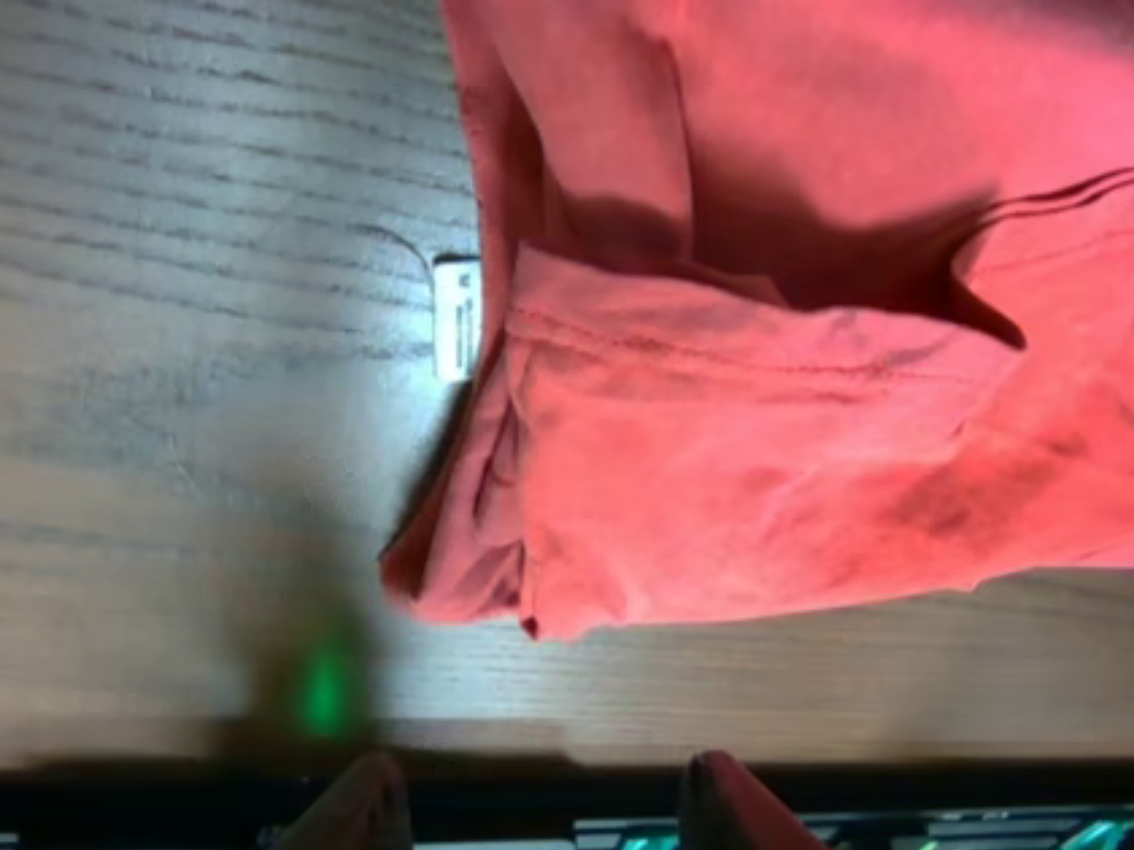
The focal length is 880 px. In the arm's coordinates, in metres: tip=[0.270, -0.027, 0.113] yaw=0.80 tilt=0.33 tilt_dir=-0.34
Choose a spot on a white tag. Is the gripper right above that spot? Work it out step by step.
White tag: at (460, 268)
Spot straight below the gripper: (461, 242)
Offset right in the picture ≈ -0.001 m
Offset up in the picture ≈ -0.006 m
Picture right, in the arm's axes = (cos(yaw), sin(yaw)) = (cos(0.80), sin(0.80)) = (0.697, 0.717)
Picture up, in the arm's axes = (-sin(yaw), cos(yaw)) = (-0.717, 0.697)
Move = offset right × picture right + offset up × picture up = -0.001 × (0.697, 0.717) + (-0.006) × (-0.717, 0.697) = (0.004, -0.005) m
New position = tip + move = (0.270, -0.027) + (0.004, -0.005) = (0.274, -0.032) m
Length of the move = √(0.004² + (-0.005)²) = 0.006 m
Lined up (within 0.02 m)? 0.006 < 0.02, so yes
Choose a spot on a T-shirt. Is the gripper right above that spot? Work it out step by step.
T-shirt: at (946, 284)
Spot straight below the gripper: (461, 242)
Offset right in the picture ≈ 0.104 m
Offset up in the picture ≈ -0.008 m
Picture right, in the arm's axes = (cos(yaw), sin(yaw)) = (cos(0.80), sin(0.80)) = (0.697, 0.717)
Picture up, in the arm's axes = (-sin(yaw), cos(yaw)) = (-0.717, 0.697)
Move = offset right × picture right + offset up × picture up = 0.104 × (0.697, 0.717) + (-0.008) × (-0.717, 0.697) = (0.078, 0.069) m
New position = tip + move = (0.270, -0.027) + (0.078, 0.069) = (0.348, 0.042) m
Length of the move = √(0.078² + 0.069²) = 0.104 m
Lined up (within 0.02 m)? 0.104 ≥ 0.02, so no
